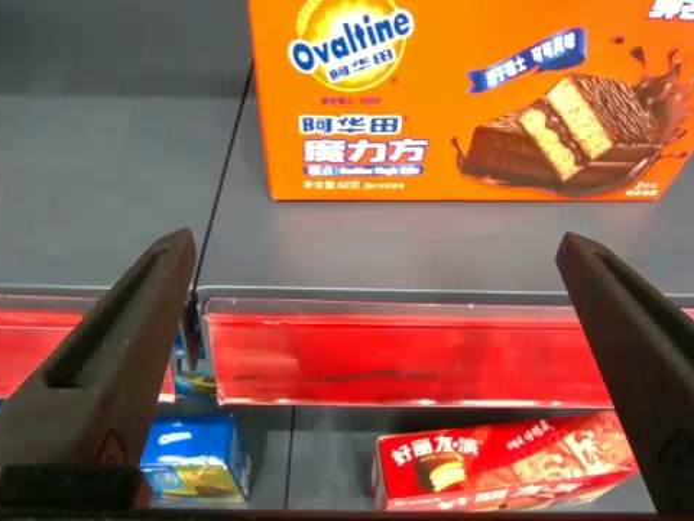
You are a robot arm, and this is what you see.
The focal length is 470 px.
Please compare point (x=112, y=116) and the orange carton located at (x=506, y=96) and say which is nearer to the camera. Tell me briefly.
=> It looks like the orange carton located at (x=506, y=96) is nearer.
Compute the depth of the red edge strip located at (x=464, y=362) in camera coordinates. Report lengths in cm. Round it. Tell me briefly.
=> About 19 cm.
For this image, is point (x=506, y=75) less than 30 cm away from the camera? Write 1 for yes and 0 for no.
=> 1
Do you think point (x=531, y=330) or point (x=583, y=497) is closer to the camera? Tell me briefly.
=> Point (x=531, y=330) is closer.
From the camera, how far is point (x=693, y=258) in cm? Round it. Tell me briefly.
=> Estimated at 20 cm.
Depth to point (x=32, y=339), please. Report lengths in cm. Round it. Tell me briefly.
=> About 19 cm from the camera.
